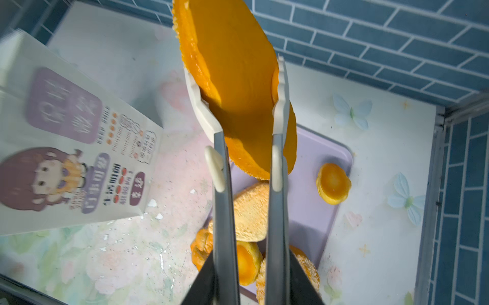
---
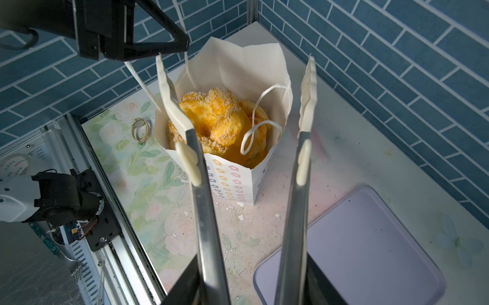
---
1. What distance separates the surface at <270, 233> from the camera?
17.2 inches
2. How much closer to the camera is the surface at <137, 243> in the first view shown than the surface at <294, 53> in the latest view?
10.3 inches
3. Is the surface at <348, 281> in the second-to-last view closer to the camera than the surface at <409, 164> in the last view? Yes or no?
yes
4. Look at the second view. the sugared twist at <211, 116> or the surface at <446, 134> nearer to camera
the sugared twist at <211, 116>
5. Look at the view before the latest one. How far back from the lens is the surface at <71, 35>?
21.1 inches
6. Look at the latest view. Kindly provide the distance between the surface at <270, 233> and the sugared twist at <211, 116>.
12.3 inches
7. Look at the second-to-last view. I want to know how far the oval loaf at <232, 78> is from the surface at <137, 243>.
17.9 inches
